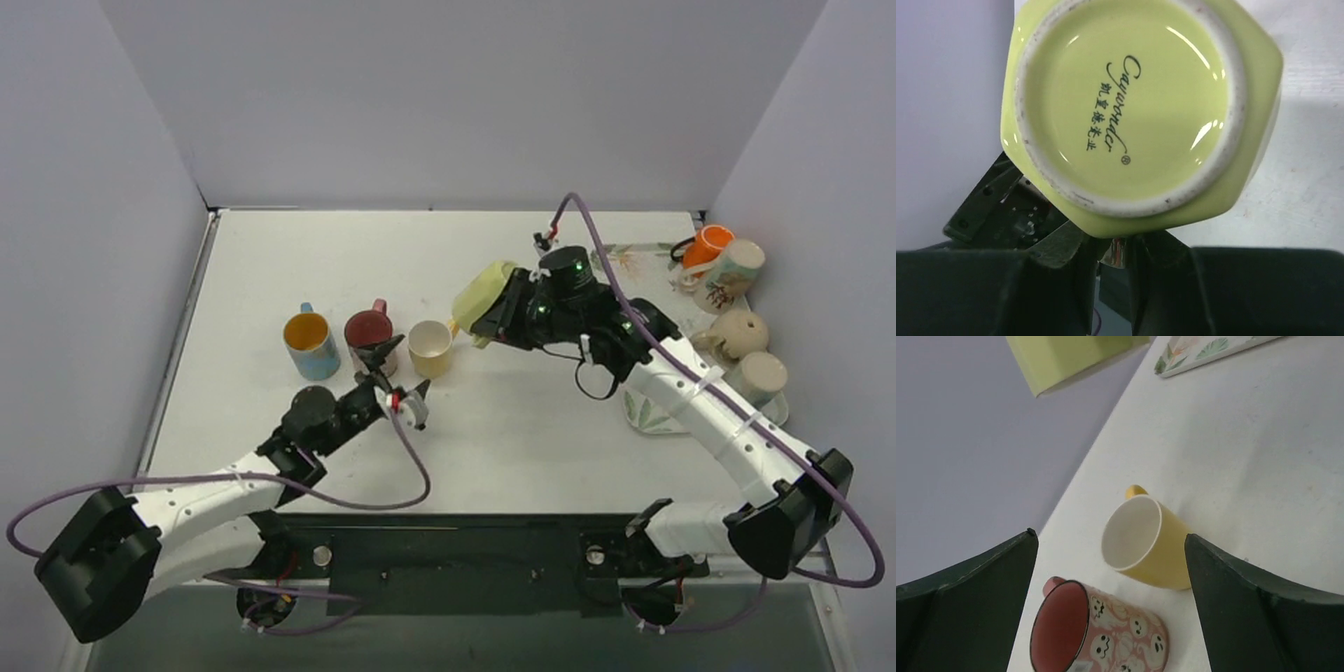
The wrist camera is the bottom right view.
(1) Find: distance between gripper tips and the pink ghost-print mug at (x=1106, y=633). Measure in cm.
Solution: 12.1 cm
